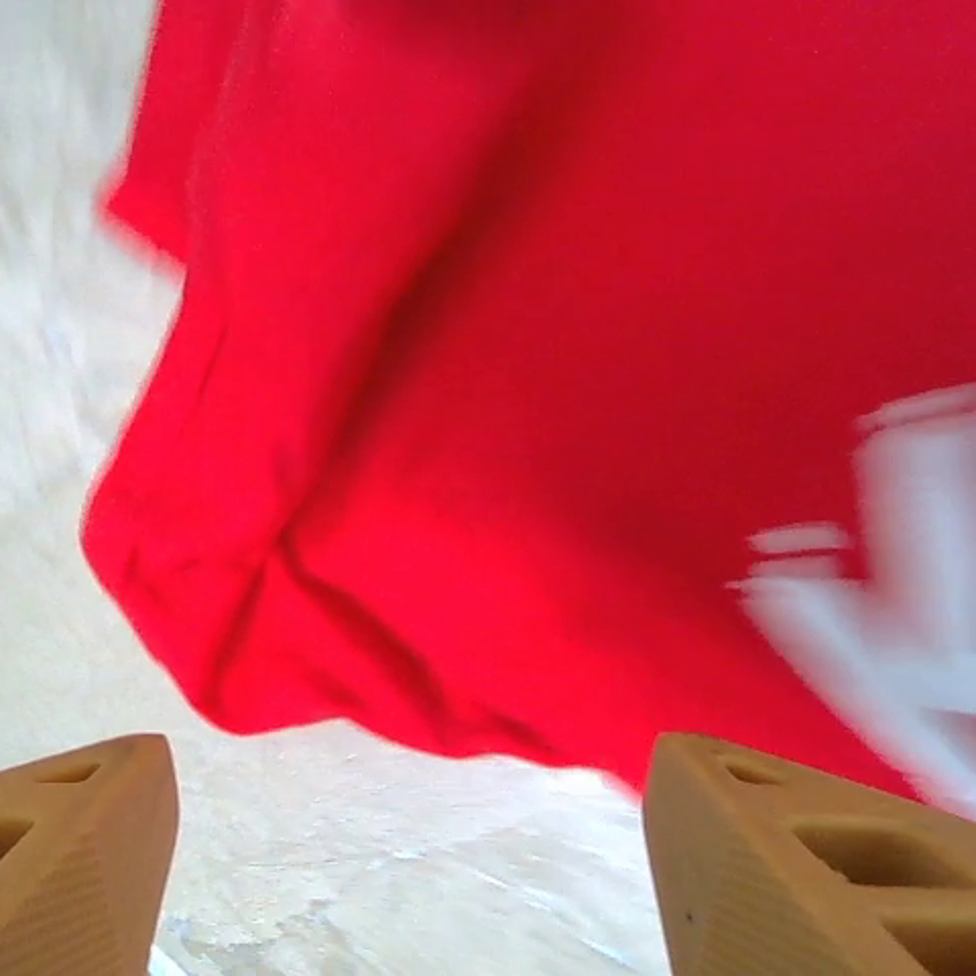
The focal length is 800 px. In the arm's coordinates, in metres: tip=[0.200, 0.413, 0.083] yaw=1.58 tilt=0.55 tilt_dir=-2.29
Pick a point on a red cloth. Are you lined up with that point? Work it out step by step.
Red cloth: pixel (566, 283)
Spot straight below the gripper: (567, 614)
Gap right in the picture ≈ 0.001 m
Gap up in the picture ≈ 0.063 m
Picture right, in the arm's axes = (cos(yaw), sin(yaw)) = (cos(1.58), sin(1.58)) = (-0.009, 1.000)
Picture up, in the arm's axes = (-sin(yaw), cos(yaw)) = (-1.000, -0.009)
Move = gap right · picture right + gap up · picture up = 0.001 · (-0.009, 1.000) + 0.063 · (-1.000, -0.009) = (-0.063, 0.000) m
Goal = tip + move = (0.200, 0.413) + (-0.063, 0.000) = (0.137, 0.413) m
Distance to move = √((-0.063)² + 0.000²) = 0.063 m
Lined up (within 0.02 m)? 0.063 ≥ 0.02, so no
